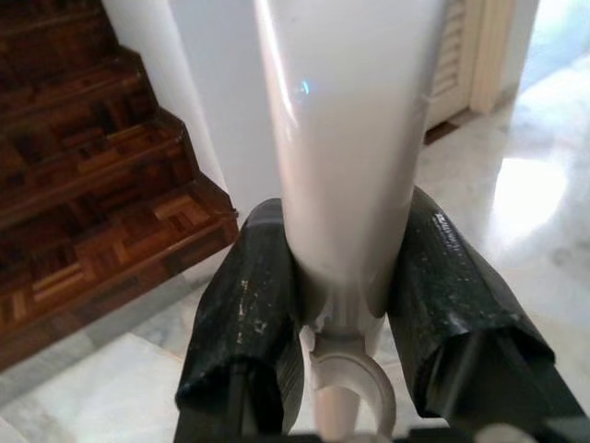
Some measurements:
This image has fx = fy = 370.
Which object has the greater depth, the surface at 66,298 or the surface at 163,308? The surface at 163,308.
How far away from the viewer does the surface at 145,368 sit (centimeters)? Roughly is fine. 89 cm.
closest to cam between the surface at 144,315 and the surface at 173,57? The surface at 173,57.
What's the depth of the surface at 43,288 in this frame (centimeters)? Roughly is fine. 90 cm.
Can you tell how far the surface at 546,262 is from the camera (centimeters)? Roughly is fine. 94 cm.
Estimate the real-world distance between the surface at 173,57 and the surface at 163,308. (in centimeters) Roughly is fine. 64 cm.
dist the surface at 43,288 to the surface at 145,368 (centimeters)? Roughly is fine. 31 cm.
